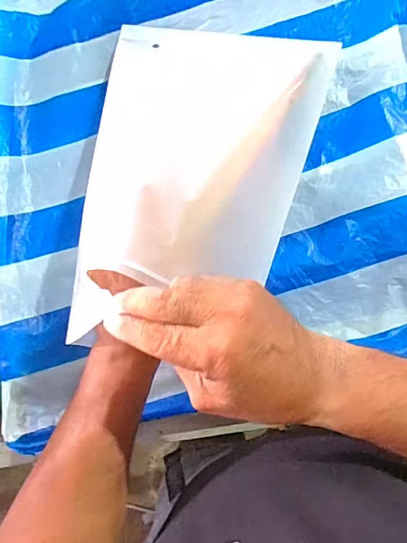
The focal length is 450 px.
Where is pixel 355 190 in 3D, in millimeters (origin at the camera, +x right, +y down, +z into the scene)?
(160, -86, 478)

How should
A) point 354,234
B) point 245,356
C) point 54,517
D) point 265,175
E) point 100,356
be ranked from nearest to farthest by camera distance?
point 245,356 < point 54,517 < point 100,356 < point 265,175 < point 354,234

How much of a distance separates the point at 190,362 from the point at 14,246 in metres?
0.301

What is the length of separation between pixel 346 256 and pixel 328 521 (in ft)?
0.918

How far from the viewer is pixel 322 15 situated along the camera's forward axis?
1.672ft

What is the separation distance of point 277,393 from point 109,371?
144 millimetres

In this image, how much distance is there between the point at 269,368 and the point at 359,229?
25.7cm

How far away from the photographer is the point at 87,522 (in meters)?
0.325

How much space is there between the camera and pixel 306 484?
298mm

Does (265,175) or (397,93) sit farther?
(397,93)

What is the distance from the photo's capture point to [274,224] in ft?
1.335

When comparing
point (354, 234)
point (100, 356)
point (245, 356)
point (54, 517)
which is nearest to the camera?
point (245, 356)

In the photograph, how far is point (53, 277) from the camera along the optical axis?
49.3 centimetres

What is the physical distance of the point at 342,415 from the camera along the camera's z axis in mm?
285

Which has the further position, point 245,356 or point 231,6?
point 231,6

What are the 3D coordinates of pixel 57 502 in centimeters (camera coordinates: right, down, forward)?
(-10.4, 16.6, 32.5)

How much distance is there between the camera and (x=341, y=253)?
1.556 feet

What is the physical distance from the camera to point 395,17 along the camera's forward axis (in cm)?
49.0

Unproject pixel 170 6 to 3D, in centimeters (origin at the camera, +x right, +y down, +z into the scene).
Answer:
(-3.9, -30.7, 52.1)

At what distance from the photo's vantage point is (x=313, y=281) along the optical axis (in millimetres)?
475

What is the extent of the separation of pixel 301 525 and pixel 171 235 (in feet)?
0.683

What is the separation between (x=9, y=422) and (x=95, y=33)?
0.442 metres

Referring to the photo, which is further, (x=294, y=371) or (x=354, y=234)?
(x=354, y=234)
